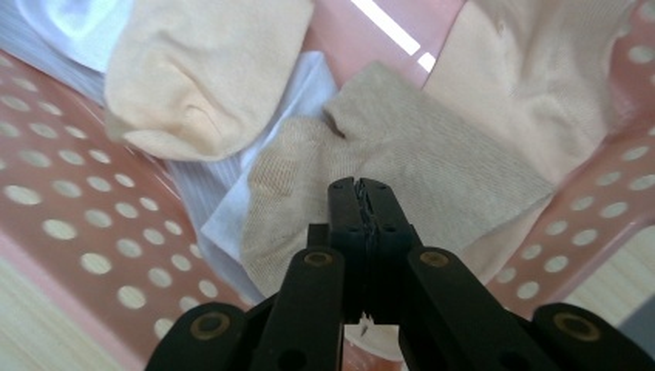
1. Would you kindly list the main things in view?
Socks, a pink basket with holes, a black gripper
2. How far is the tan sock near x=433, y=155 from me, looking through this camera? Tell me briefly.
Maybe 14.1 cm.
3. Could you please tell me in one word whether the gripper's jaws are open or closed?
Closed
4. How far into the scene is the white cloth near x=224, y=209, counting from the camera? Tell me briefly.
Estimated at 13.3 cm.
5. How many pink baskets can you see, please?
There is one pink basket.
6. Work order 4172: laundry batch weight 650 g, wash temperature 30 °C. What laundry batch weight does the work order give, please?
650 g
